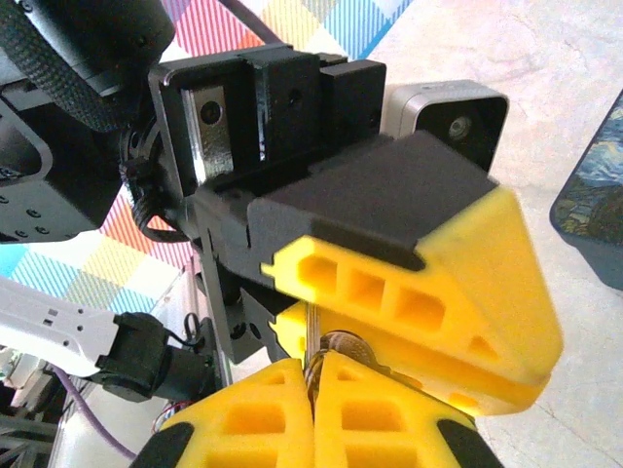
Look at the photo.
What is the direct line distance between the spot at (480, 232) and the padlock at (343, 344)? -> 4.1 centimeters
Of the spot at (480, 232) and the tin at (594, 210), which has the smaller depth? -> the spot at (480, 232)
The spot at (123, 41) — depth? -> 12.8 centimeters
